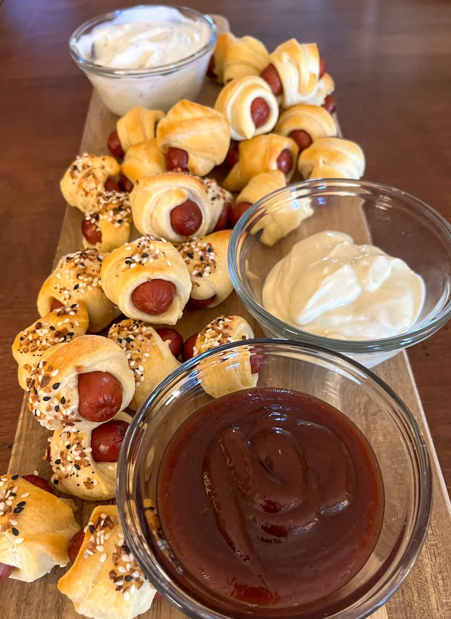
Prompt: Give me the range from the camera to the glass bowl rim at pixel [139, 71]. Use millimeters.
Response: roughly 389 mm

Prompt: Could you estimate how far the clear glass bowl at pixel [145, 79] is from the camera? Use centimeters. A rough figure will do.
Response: roughly 39 cm

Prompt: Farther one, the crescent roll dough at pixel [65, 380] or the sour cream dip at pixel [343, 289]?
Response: the sour cream dip

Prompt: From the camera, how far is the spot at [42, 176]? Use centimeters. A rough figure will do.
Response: roughly 44 cm

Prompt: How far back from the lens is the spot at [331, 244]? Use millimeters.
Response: roughly 326 mm

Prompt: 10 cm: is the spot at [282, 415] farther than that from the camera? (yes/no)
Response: yes

